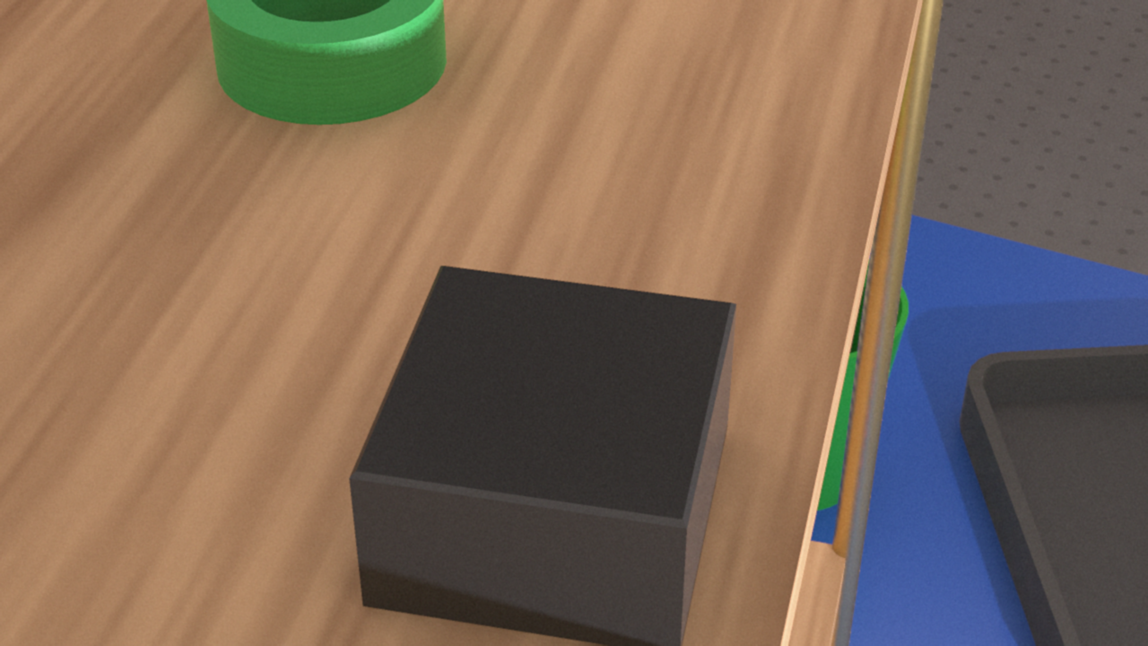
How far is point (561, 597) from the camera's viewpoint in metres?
0.262

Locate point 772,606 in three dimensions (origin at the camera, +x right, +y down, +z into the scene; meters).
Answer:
(0.030, 0.042, 0.273)

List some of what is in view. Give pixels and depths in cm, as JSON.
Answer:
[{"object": "block", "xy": [546, 458], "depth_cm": 25.7}]

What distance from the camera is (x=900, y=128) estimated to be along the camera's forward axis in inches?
18.45

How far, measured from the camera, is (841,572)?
564 millimetres

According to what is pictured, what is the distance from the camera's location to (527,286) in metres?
0.287

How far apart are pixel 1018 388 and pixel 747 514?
2.301ft

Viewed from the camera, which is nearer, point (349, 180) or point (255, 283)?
point (255, 283)

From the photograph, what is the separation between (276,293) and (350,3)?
0.313 feet

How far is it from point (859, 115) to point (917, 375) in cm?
62.6

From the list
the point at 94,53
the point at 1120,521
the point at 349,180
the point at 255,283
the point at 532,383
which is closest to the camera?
the point at 532,383

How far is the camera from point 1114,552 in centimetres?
88.0

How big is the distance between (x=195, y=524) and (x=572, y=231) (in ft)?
0.317

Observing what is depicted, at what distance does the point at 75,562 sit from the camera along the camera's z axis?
0.280 meters

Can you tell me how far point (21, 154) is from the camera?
365 millimetres

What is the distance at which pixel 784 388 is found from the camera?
0.311m

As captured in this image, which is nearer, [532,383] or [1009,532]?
[532,383]

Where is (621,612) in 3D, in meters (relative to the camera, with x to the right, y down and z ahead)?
(0.007, 0.041, 0.261)
